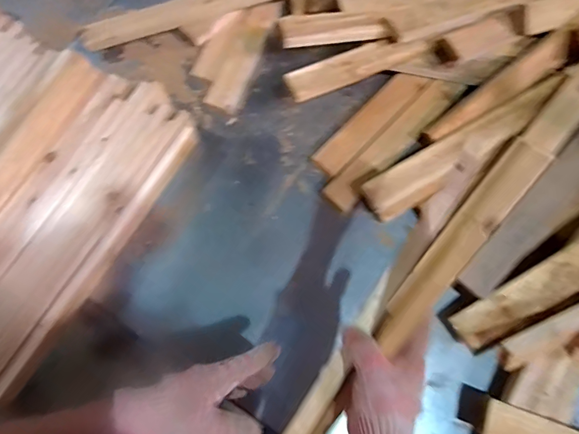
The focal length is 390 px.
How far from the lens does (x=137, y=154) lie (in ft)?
2.111

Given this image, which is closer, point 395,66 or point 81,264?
point 81,264

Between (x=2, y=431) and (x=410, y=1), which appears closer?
(x=2, y=431)

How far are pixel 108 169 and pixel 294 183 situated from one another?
0.312 m

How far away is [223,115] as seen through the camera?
2.367 feet

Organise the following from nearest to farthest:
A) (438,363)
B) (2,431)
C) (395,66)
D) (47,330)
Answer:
(2,431)
(47,330)
(438,363)
(395,66)

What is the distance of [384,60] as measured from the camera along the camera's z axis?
69.3cm

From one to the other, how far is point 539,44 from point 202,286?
0.701 metres

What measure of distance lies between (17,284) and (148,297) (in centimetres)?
19.7

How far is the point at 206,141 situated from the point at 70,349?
98.1cm

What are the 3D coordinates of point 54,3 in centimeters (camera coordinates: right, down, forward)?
(-50.1, -45.6, 80.5)

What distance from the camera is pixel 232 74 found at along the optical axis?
738 millimetres

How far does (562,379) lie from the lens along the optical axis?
58.8 centimetres

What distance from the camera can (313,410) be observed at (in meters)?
0.408

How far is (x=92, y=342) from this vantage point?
1.297 m

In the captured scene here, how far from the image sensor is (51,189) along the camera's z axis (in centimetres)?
61.4

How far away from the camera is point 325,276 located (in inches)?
25.10

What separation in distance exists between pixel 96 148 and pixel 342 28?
460 millimetres

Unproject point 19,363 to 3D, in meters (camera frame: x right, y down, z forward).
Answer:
(-0.391, 0.213, 0.544)

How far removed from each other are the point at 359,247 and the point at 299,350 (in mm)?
190

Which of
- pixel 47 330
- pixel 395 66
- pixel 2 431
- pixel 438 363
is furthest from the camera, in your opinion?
pixel 395 66

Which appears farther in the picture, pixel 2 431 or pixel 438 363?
pixel 438 363

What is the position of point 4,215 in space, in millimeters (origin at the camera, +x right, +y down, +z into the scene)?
(-457, -3, 599)
